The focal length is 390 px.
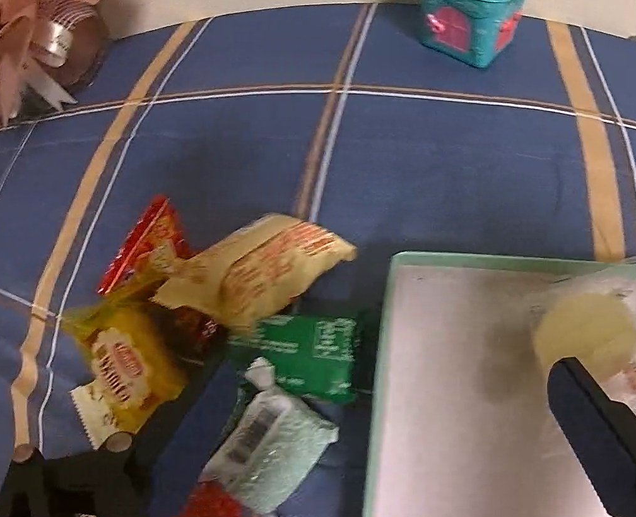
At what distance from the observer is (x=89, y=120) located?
1.192 feet

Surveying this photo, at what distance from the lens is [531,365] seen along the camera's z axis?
0.187 metres

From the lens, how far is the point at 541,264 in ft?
0.607

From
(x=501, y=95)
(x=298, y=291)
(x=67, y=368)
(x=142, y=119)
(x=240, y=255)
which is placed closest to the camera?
(x=240, y=255)

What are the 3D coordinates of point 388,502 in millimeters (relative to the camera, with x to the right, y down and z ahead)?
(32, 130, 174)

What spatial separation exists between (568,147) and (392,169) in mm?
138

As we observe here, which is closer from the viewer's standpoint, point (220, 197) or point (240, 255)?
point (240, 255)

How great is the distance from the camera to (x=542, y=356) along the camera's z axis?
0.163 metres

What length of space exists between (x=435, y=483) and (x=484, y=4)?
32.3 centimetres

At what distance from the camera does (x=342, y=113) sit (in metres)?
0.285

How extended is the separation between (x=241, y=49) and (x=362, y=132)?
0.604ft

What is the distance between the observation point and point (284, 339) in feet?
0.656

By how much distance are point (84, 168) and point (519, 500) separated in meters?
0.438

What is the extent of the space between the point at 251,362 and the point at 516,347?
14.6 centimetres

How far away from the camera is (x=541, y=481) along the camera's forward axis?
0.525 ft

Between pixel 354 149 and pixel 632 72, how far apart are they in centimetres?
30.4

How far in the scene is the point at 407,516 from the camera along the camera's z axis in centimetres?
17.0

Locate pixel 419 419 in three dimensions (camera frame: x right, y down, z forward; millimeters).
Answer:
(52, 87, 190)

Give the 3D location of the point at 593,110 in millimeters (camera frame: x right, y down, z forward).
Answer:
(225, -126, 247)

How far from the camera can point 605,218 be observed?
0.211m

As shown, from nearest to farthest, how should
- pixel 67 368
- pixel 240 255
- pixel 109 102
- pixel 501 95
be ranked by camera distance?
pixel 240 255 → pixel 67 368 → pixel 501 95 → pixel 109 102

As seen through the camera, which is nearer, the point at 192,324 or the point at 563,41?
the point at 192,324
